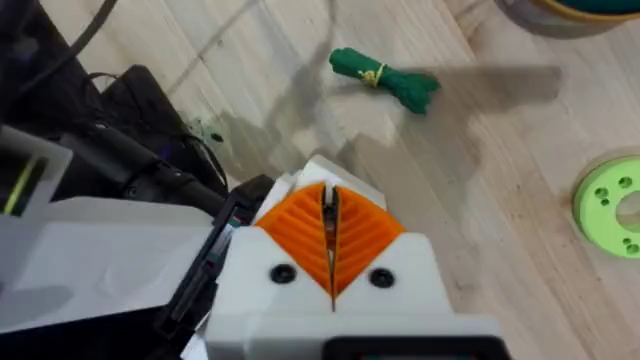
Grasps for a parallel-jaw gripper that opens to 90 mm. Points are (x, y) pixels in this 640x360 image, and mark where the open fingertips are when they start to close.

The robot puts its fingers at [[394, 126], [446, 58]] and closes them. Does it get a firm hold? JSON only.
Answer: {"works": true}

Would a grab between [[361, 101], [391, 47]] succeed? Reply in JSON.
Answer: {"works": true}

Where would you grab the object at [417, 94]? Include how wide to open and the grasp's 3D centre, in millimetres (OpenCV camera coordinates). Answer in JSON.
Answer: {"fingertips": [[372, 101], [394, 55]], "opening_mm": 46, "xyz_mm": [55, -90, 344]}

